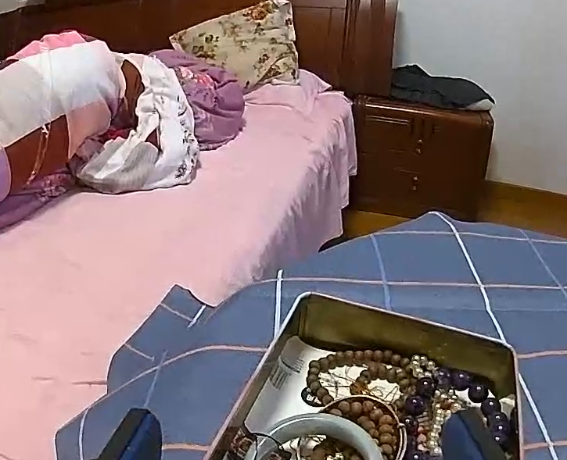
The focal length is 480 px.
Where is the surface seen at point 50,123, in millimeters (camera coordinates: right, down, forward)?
(-450, -218, 844)

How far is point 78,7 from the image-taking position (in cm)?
201.2

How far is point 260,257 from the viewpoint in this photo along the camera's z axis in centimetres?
80.6

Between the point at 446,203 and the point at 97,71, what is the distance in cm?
136.7

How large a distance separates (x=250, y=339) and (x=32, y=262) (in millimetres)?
538

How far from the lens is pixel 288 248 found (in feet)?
3.106

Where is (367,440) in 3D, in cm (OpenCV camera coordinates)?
(4.2, 10.4, 22.0)

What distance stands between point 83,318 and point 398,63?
182.1cm

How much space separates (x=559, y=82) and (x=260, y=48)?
131.3 centimetres

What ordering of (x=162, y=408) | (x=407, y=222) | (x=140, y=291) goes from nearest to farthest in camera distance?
(x=162, y=408) < (x=407, y=222) < (x=140, y=291)

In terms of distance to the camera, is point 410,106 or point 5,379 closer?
point 5,379

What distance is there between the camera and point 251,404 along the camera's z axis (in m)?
0.256

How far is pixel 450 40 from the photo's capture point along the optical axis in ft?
6.244

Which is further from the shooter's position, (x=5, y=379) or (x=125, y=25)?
(x=125, y=25)

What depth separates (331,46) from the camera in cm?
180.9

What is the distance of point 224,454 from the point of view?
0.730ft

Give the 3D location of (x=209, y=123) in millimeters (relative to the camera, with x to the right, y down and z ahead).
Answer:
(-191, -280, 1231)

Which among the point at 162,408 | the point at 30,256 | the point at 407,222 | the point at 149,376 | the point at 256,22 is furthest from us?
the point at 256,22

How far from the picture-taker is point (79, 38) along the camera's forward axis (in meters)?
0.964

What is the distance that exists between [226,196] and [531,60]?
1642 millimetres

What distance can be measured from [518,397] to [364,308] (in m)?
0.115

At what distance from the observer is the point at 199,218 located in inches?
34.28
